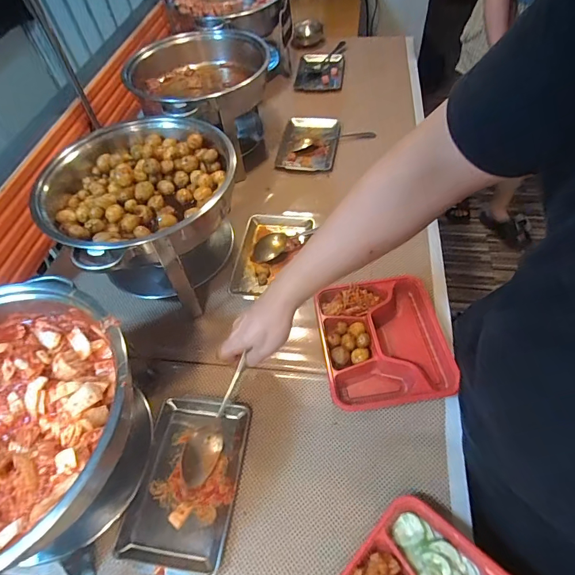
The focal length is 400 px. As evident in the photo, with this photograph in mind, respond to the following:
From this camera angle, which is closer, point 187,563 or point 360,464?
point 187,563

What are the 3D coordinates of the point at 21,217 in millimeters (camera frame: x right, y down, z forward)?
(-463, -122, 694)

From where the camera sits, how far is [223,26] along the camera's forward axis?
0.93m

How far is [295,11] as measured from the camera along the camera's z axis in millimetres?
1566

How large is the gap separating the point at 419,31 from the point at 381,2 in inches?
12.36

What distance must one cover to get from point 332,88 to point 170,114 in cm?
57.0

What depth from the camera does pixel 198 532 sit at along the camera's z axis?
518 millimetres

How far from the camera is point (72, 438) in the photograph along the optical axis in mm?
428

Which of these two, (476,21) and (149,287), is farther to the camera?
(476,21)

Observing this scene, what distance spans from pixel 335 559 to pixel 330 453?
0.12 meters

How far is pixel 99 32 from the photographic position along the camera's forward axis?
224.1cm

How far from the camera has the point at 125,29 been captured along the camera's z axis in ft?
3.84

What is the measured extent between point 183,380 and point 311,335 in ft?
0.76

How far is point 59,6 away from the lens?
2001 millimetres

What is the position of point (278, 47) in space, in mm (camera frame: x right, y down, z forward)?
(-30, -781, 1269)

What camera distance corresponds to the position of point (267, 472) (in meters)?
0.56

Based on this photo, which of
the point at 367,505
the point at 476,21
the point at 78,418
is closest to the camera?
the point at 78,418

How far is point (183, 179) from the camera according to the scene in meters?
0.69

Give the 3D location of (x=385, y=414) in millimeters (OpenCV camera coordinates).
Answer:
(145, 186, 589)

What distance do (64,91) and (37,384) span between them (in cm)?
236.0

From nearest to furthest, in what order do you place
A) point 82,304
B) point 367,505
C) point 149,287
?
point 82,304 < point 367,505 < point 149,287

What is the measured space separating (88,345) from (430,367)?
0.48 m
